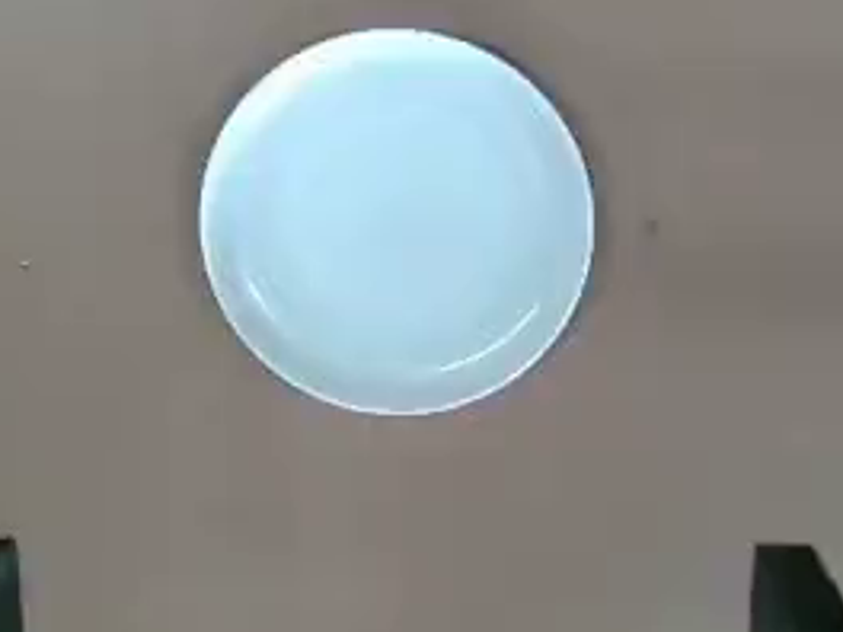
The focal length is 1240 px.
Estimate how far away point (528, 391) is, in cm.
61.4
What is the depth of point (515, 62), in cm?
58.7
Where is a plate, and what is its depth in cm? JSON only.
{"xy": [400, 199], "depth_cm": 58.8}
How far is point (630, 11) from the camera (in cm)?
58.2
